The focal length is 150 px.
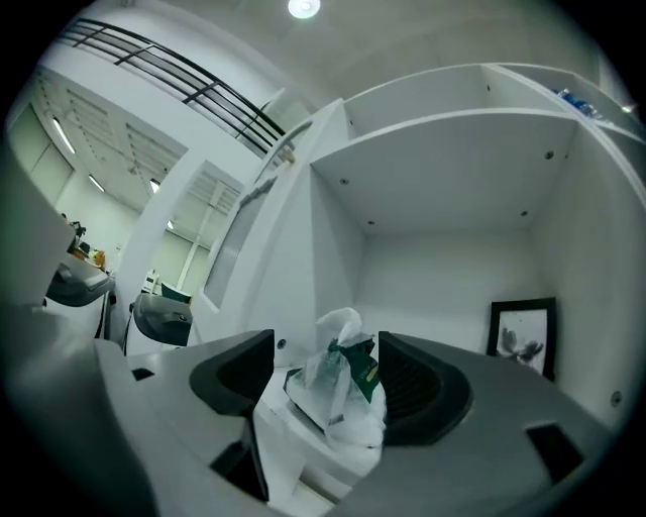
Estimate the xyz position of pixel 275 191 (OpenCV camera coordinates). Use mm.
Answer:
(-77, -103, 221)

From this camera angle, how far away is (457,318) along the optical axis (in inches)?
8.06

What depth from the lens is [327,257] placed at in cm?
25.9

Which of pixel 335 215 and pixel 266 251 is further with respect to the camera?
pixel 335 215

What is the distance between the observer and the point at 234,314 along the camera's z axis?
14.6cm

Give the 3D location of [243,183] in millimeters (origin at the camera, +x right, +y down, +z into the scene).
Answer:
(-871, -801, 1439)

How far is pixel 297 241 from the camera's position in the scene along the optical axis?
0.680ft

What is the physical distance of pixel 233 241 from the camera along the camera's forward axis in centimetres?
27.3

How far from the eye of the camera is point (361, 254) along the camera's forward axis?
1.197 ft

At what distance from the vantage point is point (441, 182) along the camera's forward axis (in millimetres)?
181

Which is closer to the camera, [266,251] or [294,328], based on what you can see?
[266,251]

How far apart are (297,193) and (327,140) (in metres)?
0.16

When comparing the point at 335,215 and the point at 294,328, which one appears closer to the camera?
the point at 294,328

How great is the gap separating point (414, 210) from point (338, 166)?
0.526ft

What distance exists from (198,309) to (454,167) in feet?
1.59

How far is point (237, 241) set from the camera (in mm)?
258

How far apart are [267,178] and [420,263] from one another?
358 millimetres
